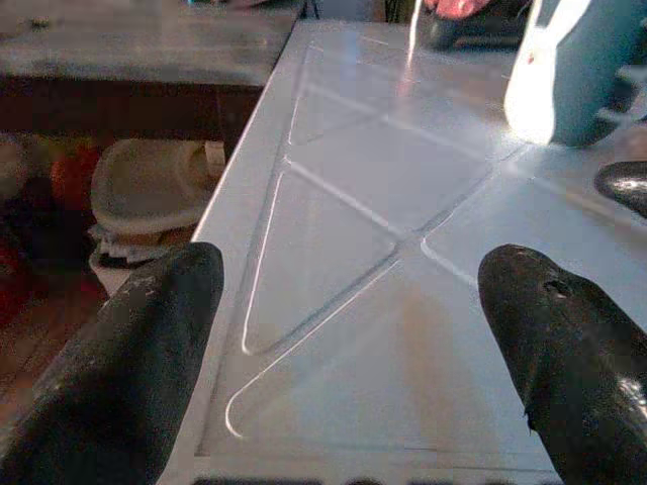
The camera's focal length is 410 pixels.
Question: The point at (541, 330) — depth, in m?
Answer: ~0.073 meters

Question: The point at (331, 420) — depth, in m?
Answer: ~0.110 meters

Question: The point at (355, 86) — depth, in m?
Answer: ~0.356 meters

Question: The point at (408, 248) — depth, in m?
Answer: ~0.175 meters

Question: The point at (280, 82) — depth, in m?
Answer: ~0.356 meters

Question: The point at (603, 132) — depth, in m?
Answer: ~0.258 meters

